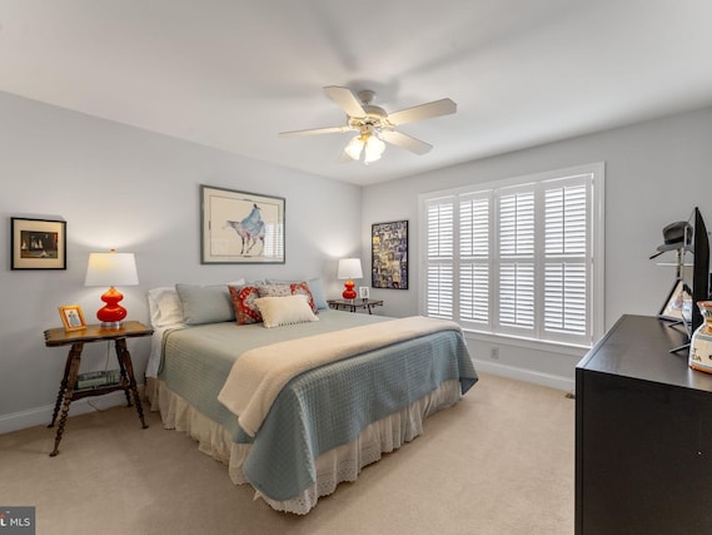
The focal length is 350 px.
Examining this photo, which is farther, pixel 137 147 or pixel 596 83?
pixel 137 147

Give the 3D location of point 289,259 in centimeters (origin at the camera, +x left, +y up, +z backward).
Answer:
(83, 9, -428)

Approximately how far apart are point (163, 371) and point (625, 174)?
4210 mm

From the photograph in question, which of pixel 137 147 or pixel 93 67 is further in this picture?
pixel 137 147

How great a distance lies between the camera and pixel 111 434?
246 centimetres

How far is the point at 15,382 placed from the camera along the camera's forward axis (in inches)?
98.7

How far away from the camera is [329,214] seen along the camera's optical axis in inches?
187

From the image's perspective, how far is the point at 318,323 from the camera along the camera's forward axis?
10.2ft

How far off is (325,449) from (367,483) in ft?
1.21

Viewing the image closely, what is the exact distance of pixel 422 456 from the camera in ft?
7.41

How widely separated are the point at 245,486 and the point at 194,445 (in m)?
0.64

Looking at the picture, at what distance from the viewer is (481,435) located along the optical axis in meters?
2.52

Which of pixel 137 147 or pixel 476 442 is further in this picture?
pixel 137 147

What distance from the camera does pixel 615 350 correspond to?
1226 mm

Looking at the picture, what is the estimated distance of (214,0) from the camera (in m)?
1.58

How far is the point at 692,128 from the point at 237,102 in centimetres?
351

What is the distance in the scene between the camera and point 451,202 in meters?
4.23

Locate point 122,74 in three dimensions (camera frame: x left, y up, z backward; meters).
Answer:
(1.50, 1.24, -2.19)

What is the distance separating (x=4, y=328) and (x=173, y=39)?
7.79 feet

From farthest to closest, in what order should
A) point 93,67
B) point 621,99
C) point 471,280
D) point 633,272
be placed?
point 471,280 → point 633,272 → point 621,99 → point 93,67

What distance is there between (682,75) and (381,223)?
10.8 feet

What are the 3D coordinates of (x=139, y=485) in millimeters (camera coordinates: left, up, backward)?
(1215, -1222, -1914)

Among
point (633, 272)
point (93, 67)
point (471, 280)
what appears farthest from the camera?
point (471, 280)
